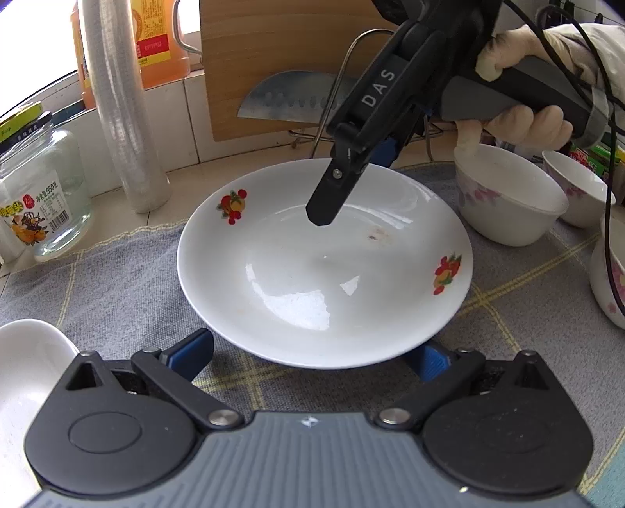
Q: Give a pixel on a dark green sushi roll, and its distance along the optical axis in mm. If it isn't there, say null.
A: null
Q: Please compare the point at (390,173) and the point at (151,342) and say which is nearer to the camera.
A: point at (151,342)
